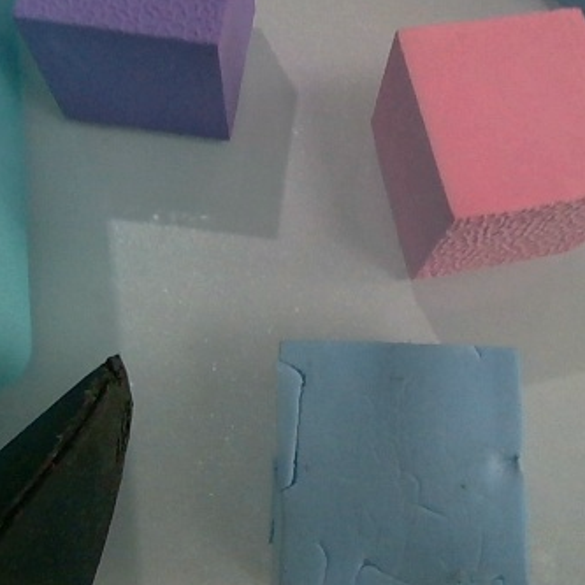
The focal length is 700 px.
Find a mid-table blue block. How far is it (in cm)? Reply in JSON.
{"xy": [397, 461], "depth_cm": 15.8}
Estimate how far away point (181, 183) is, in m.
0.250
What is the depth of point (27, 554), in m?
0.073
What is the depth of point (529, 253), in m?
0.237
